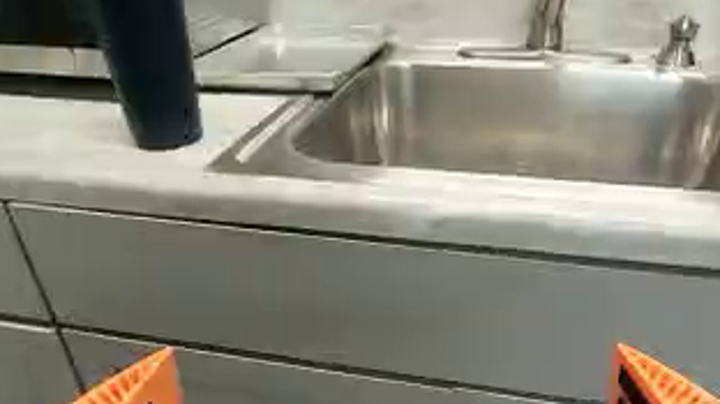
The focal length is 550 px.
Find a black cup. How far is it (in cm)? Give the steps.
Pixel: (141, 3)
Opposite edges: (107, 61), (191, 47)
Size in the image = √((191 − 107)² + (61 − 47)²) = 85 px
Real size ≈ 7.7 cm
Distance from the camera = focal length × real size ÷ size in the image = 550 × 7.7 ÷ 85 = 49.8 cm
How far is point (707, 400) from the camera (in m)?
0.147
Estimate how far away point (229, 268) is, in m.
0.522
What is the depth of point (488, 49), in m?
0.871
